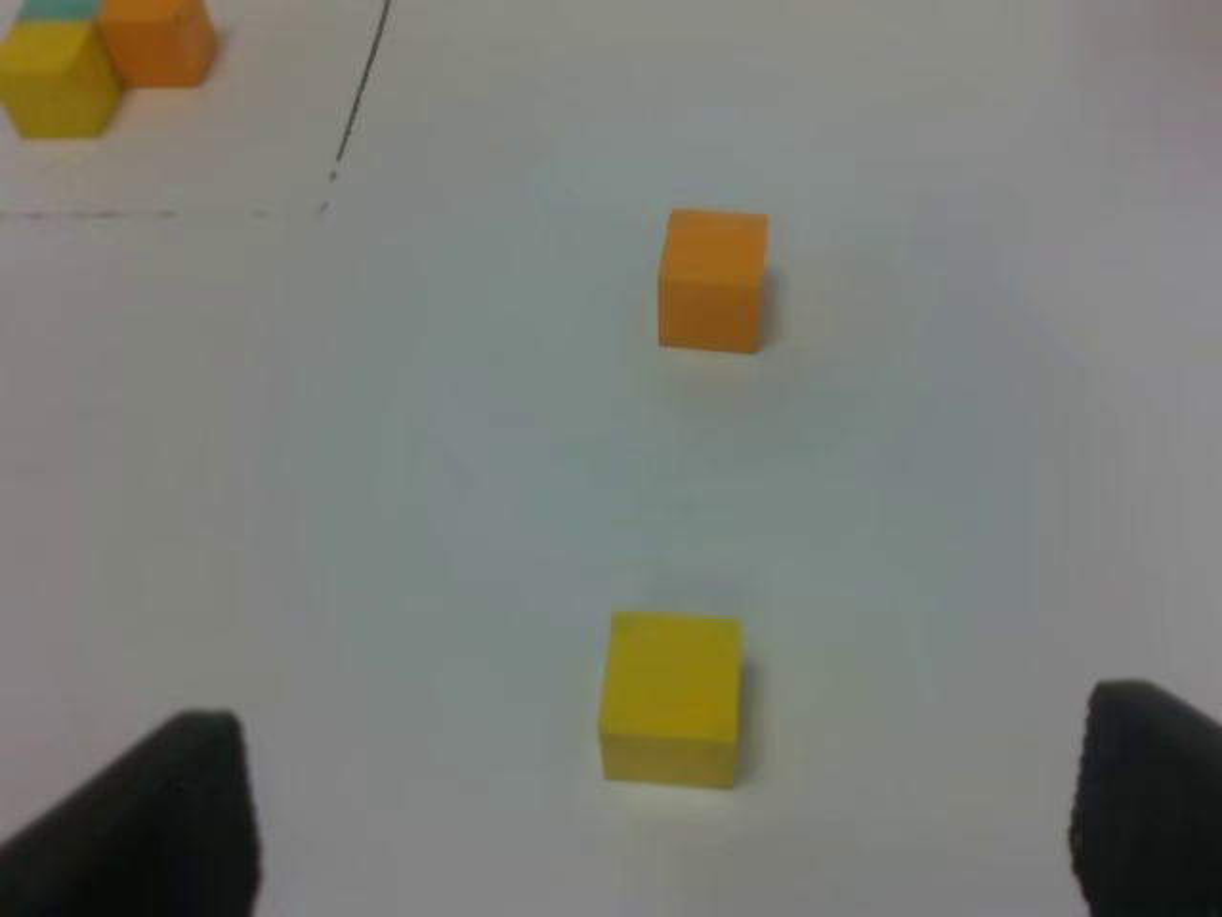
Q: Does the orange cube at pixel column 715, row 279 measure less than 0.02 m from side to side? Answer in JSON.
A: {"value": false}
Q: distance camera the yellow cube at pixel column 671, row 700
[m] Answer in JSON.
A: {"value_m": 0.288}
Q: what is distance between the orange cube at pixel column 715, row 279 and the yellow cube at pixel column 671, row 700
[m] Answer in JSON.
A: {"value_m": 0.144}
